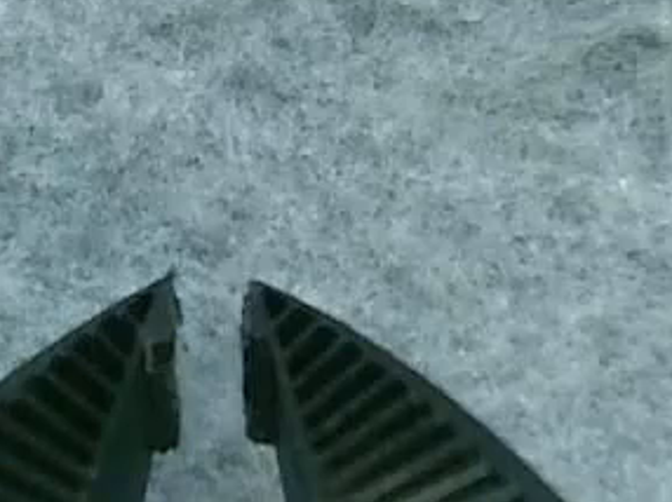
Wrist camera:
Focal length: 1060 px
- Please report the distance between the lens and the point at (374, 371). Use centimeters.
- Approximately 11.1 cm.
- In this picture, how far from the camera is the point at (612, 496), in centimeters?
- Its depth is about 13.5 cm.
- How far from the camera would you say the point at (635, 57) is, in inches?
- Depth: 5.3 in.
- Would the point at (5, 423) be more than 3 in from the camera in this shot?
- yes
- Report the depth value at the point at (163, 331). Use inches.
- It's about 4.6 in away.
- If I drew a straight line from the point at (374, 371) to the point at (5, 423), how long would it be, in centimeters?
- Just about 3.7 cm.
